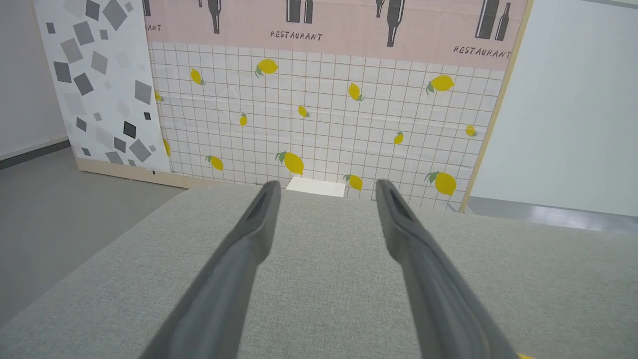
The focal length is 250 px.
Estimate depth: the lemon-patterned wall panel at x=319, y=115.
0.904 m
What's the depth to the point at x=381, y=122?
0.879 m
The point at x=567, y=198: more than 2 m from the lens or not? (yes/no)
no
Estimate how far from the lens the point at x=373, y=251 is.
0.321 m
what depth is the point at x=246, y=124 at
0.965 m
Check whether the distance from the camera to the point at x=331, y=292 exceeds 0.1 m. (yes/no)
yes
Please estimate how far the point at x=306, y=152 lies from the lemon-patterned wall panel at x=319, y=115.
0.156 m
